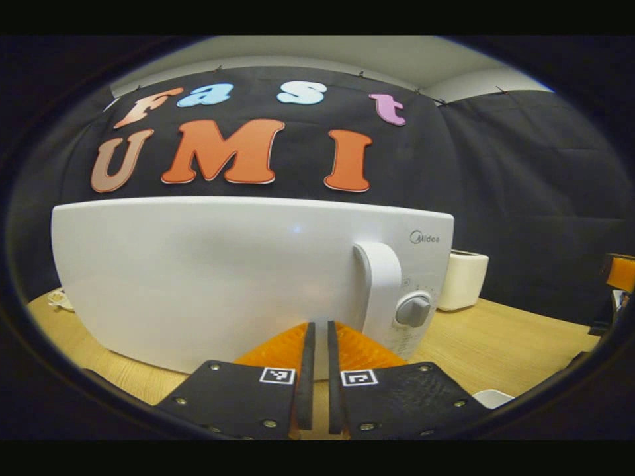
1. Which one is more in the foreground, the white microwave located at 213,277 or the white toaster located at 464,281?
the white microwave
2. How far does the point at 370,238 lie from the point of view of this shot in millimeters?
approximately 145 millimetres
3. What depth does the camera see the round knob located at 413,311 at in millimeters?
approximately 157 millimetres
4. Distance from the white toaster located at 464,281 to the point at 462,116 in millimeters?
approximately 1081 millimetres
